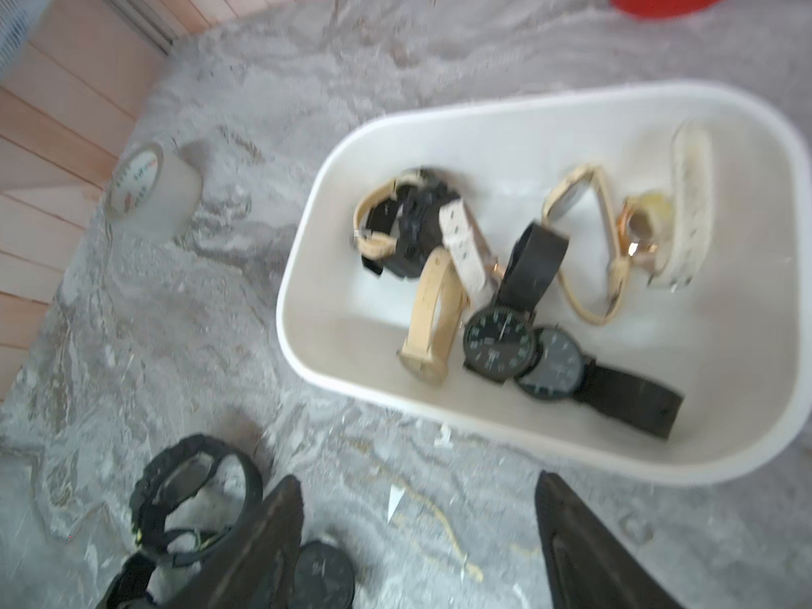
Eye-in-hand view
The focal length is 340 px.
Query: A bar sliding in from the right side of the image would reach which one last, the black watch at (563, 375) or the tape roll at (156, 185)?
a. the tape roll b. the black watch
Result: a.
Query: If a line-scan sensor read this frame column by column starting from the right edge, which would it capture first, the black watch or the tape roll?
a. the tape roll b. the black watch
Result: b.
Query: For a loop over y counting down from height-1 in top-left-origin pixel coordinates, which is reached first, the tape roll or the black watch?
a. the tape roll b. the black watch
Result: b.
